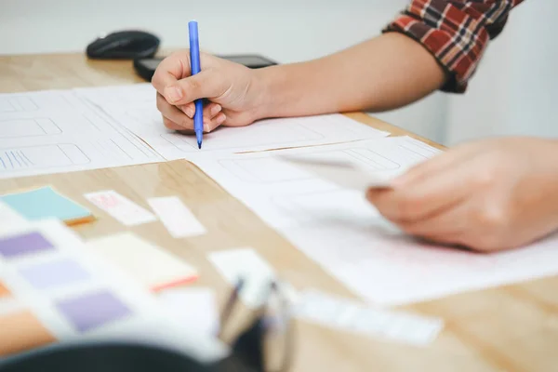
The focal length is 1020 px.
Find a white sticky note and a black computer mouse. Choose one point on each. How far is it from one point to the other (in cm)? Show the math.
White sticky note: at (366, 318), depth: about 63.6 cm
Black computer mouse: at (124, 46), depth: about 141.0 cm
Difference in the image plane: about 38.7 cm
Depth difference = 141.0 - 63.6 = 77.4 cm
Distance = sqrt(difference in the image plane^2 + depth difference^2) = sqrt(38.7^2 + 77.4^2) = 86.5 cm
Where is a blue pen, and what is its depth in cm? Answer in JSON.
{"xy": [193, 72], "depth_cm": 96.6}
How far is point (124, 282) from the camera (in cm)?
63.8
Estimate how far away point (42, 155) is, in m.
0.897
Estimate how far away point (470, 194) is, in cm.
69.9
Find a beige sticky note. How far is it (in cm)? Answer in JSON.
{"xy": [144, 260], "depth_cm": 68.0}
